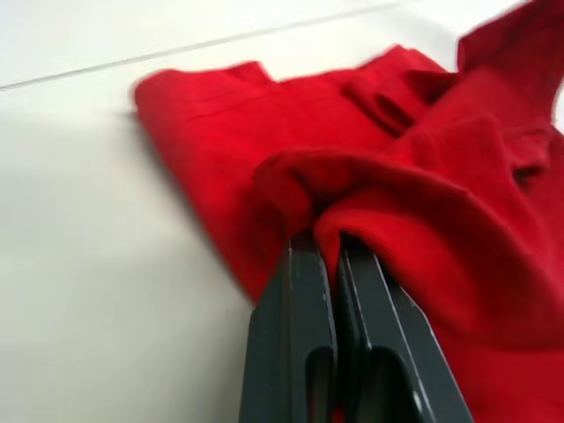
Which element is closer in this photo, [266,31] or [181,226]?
[181,226]

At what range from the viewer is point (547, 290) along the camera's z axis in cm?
6.3

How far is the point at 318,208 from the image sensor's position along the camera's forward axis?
0.084 metres

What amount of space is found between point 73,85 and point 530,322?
16.2 centimetres

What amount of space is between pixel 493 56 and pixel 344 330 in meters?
0.185

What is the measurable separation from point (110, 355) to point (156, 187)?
5.3cm

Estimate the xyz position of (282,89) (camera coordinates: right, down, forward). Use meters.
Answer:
(0.001, -0.057, 0.163)

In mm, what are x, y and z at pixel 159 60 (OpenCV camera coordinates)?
(-56, -69, 158)

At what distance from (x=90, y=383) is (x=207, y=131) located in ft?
0.276

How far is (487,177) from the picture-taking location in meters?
0.095

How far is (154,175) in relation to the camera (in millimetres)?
118

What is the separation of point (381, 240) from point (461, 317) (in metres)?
0.023

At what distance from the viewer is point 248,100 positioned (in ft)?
0.484

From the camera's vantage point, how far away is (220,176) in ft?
0.371

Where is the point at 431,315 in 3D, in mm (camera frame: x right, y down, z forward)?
(30, 21, 69)

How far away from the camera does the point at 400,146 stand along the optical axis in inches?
3.88

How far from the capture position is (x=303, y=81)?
0.172 meters

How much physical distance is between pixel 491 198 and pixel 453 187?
30 millimetres

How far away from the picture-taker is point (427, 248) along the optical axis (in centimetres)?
7.3

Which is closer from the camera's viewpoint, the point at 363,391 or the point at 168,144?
the point at 363,391

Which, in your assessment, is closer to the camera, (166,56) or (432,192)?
(432,192)

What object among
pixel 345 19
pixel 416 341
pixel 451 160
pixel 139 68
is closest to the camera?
pixel 416 341

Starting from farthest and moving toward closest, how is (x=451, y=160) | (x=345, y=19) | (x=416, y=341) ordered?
(x=345, y=19) → (x=451, y=160) → (x=416, y=341)
